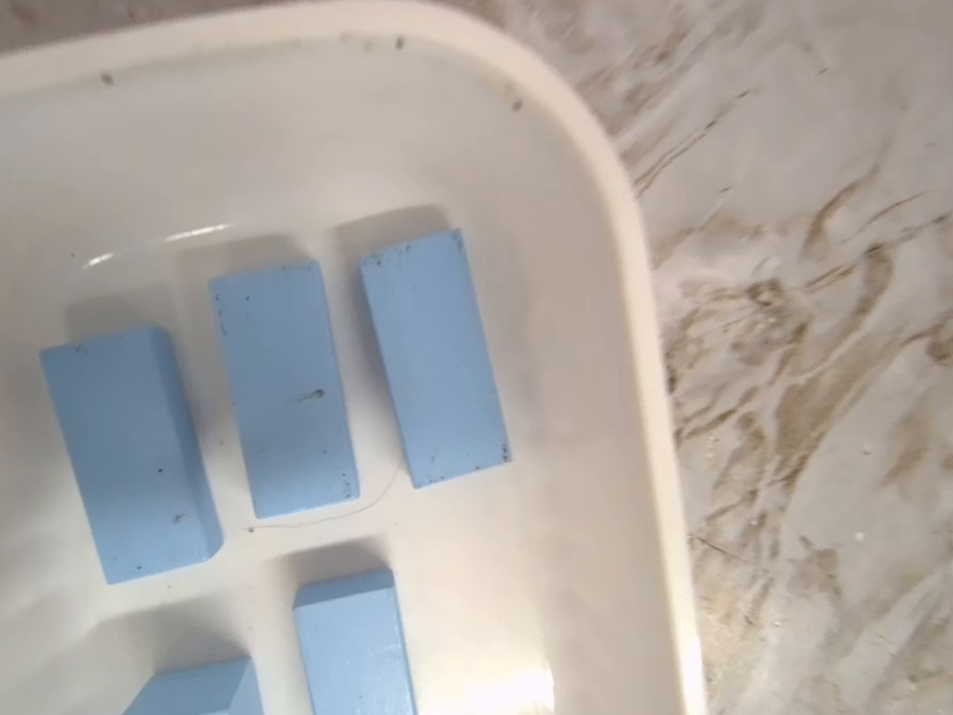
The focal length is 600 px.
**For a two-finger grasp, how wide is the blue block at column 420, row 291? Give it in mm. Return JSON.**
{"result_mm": 28}

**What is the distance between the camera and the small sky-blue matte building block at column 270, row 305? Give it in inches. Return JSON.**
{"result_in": 6.1}

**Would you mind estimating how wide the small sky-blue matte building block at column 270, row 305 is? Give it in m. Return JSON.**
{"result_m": 0.029}

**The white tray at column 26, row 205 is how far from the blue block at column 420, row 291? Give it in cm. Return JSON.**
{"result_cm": 9.0}

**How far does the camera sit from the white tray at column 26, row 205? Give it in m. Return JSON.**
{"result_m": 0.130}

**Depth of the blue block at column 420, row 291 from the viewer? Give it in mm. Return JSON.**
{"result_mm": 159}

